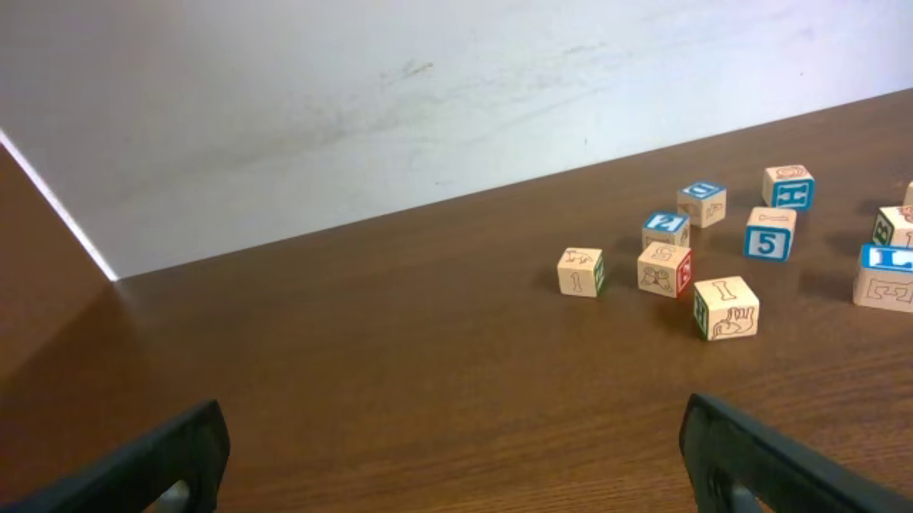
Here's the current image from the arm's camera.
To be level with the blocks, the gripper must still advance 18.4 centimetres.
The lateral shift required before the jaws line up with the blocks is 17.5 centimetres to the right.
